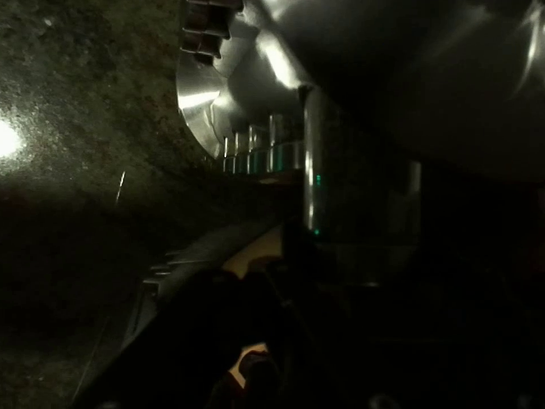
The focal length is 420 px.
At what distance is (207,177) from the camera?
1.420ft

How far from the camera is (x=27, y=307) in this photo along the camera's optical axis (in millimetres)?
404

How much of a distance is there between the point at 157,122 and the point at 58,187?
11.3 centimetres

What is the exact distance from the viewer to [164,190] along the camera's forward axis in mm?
424

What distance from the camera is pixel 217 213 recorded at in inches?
17.26

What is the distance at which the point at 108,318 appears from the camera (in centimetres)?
42.1

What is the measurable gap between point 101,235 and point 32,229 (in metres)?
0.061

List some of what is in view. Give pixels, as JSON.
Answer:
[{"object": "jar-like cylinder", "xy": [361, 187]}, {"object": "spice rack", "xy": [451, 114]}]

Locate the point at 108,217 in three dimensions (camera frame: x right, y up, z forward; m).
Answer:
(-0.162, -0.013, 0.414)

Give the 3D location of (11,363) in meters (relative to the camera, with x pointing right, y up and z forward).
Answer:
(-0.252, -0.154, 0.405)

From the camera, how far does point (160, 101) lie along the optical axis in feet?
1.366

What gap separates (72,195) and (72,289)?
9.3 cm

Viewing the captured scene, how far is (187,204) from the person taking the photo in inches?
16.94

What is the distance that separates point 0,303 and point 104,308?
0.093 metres

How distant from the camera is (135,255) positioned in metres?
0.423
